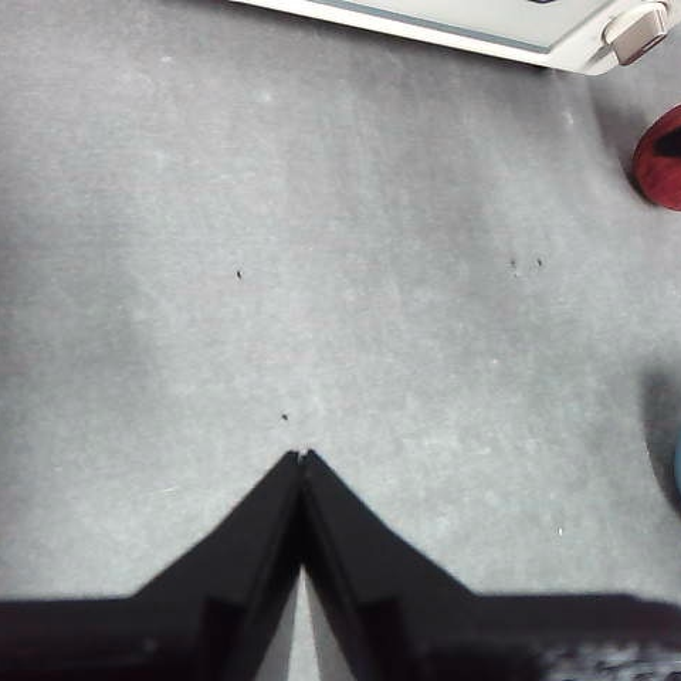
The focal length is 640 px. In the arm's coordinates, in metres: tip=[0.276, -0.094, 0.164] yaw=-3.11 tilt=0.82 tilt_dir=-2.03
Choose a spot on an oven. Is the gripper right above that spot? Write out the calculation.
Oven: at (502, 21)
Where the gripper would land: (130, 522)
Gap right in the image ≈ 0.180 m
Gap up in the image ≈ 0.285 m
Image right, in the arm's axes = (cos(yaw), sin(yaw)) = (cos(-3.11), sin(-3.11)) = (-1.000, -0.032)
Image up, in the arm's axes = (-sin(yaw), cos(yaw)) = (0.032, -1.000)
Move = gap right × image right + gap up × image up = 0.180 × (-1.000, -0.032) + 0.285 × (0.032, -1.000) = (-0.171, -0.291) m
New position = tip + move = (0.276, -0.094) + (-0.171, -0.291) = (0.105, -0.385) m
Distance to move = √((-0.171)² + (-0.291)²) = 0.338 m
Lined up (within 0.02 m)? 0.338 ≥ 0.02, so no
